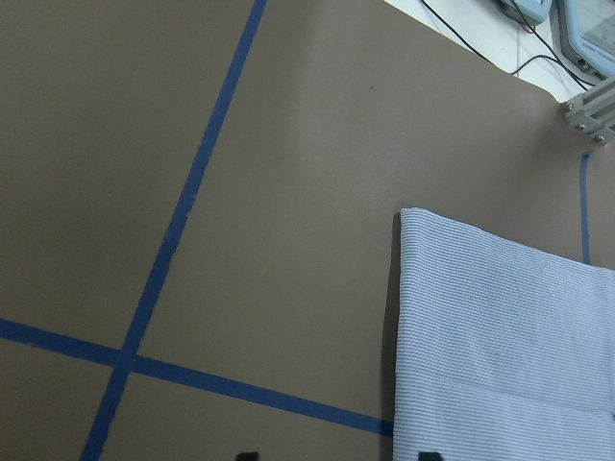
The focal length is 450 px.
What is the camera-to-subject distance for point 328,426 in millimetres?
298

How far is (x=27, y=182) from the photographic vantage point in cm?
26.9

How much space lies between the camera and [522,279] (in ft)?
1.347

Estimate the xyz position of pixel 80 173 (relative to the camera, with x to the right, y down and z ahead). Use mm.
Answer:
(-145, -38, 284)

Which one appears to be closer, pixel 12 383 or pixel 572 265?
pixel 12 383

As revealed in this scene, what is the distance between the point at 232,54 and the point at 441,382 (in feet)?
1.000

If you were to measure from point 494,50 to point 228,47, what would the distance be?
508mm

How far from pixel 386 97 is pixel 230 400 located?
295mm

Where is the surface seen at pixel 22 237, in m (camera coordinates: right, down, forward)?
(-0.166, 0.003, 0.259)

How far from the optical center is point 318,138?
1.212 feet

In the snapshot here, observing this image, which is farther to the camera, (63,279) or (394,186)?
(394,186)

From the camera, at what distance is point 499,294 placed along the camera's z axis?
0.393 m

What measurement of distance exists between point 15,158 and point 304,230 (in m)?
0.192

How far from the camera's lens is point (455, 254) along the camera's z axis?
38.9cm

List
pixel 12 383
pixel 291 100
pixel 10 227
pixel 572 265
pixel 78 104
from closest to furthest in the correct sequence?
1. pixel 12 383
2. pixel 10 227
3. pixel 78 104
4. pixel 291 100
5. pixel 572 265

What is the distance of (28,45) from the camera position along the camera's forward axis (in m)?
0.295

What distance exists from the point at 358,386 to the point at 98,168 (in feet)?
0.754

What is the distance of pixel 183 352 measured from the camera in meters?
0.276

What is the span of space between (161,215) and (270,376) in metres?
0.128

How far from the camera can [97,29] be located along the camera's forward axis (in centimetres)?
31.9

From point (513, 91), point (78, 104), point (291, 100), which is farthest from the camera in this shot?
point (513, 91)

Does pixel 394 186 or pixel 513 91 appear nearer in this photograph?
pixel 394 186

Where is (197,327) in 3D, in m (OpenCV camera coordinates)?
(-0.070, 0.060, 0.284)
